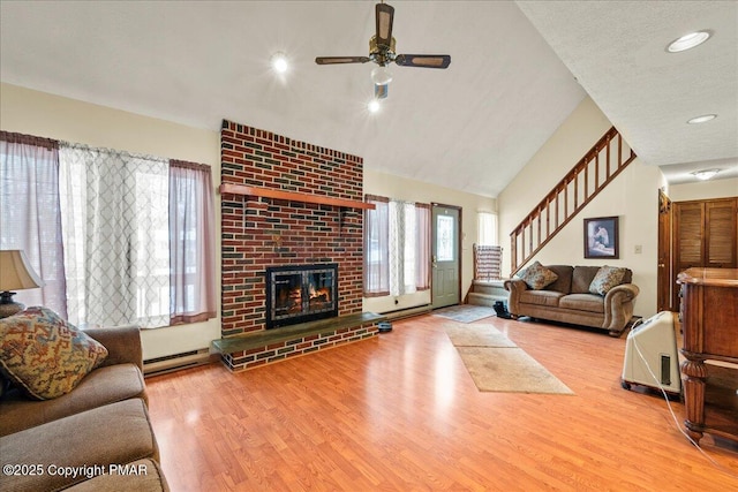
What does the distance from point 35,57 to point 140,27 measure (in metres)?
0.80

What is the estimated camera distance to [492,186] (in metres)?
6.97

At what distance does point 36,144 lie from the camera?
97.4 inches

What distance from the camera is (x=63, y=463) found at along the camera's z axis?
42.7 inches

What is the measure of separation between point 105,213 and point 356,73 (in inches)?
111

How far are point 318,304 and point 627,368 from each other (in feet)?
10.7

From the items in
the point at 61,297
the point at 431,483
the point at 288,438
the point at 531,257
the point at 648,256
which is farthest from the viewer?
the point at 531,257

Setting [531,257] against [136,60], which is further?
[531,257]

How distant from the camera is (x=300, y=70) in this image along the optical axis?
10.5 ft

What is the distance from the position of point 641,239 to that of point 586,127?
7.75 feet

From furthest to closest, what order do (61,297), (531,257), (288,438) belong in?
1. (531,257)
2. (61,297)
3. (288,438)

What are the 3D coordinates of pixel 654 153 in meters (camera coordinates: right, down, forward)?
(3.55, -1.15, 3.88)

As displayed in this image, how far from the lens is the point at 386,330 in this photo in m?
4.55

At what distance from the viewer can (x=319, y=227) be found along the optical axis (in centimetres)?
422

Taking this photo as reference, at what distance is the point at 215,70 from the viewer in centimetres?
293

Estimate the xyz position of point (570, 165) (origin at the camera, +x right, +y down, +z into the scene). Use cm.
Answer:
(397, -159, 616)

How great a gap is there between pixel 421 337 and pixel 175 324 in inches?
116

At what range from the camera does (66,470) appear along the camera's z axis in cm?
106

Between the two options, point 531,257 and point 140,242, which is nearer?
point 140,242

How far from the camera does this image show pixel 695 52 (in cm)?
186

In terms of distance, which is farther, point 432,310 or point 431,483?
point 432,310

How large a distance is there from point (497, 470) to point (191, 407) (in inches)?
86.6

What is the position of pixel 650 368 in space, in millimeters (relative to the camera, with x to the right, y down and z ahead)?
(2332, 1011, 2582)
